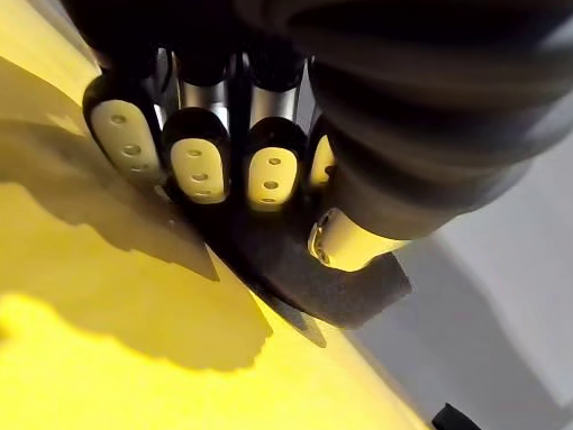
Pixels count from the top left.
how far away is point 158,402 from the camera in this shot
~54 millimeters

Quick one: point 111,144 or point 265,287, which is farther out from the camera?
point 265,287

What is the depth value of point 272,121?
~93 millimeters

